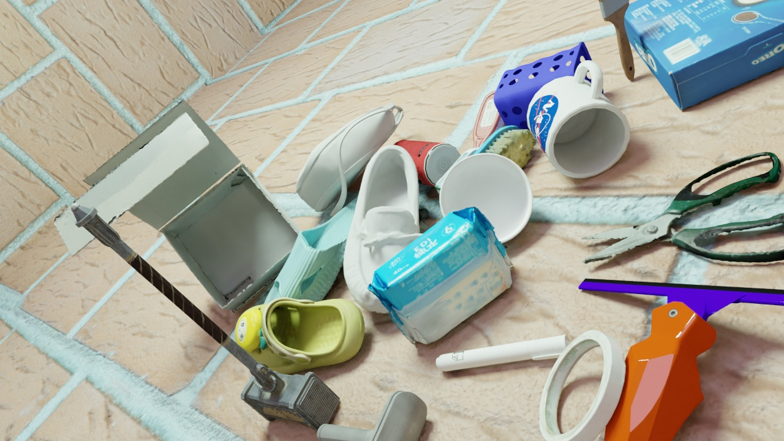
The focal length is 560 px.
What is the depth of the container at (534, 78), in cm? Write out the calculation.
Endpoints: (582, 42), (505, 124)
Actual size ≈ 15.2 cm
Apparent size = √((582 − 505)² + (124 − 42)²) = 112 px
Depth = focal length × actual size / apparent size = 560 × 15.2 / 112 = 76.0 cm
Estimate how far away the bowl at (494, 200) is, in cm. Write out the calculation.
Endpoints: (444, 176), (530, 216)
Actual size ≈ 11.0 cm
Apparent size = √((530 − 444)² + (216 − 176)²) = 95 px
Depth = focal length × actual size / apparent size = 560 × 11.0 / 95 = 64.8 cm
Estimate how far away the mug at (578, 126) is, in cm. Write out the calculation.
Endpoints: (553, 79), (608, 169)
Actual size ≈ 12.2 cm
Apparent size = √((608 − 553)² + (169 − 79)²) = 105 px
Depth = focal length × actual size / apparent size = 560 × 12.2 / 105 = 65.1 cm
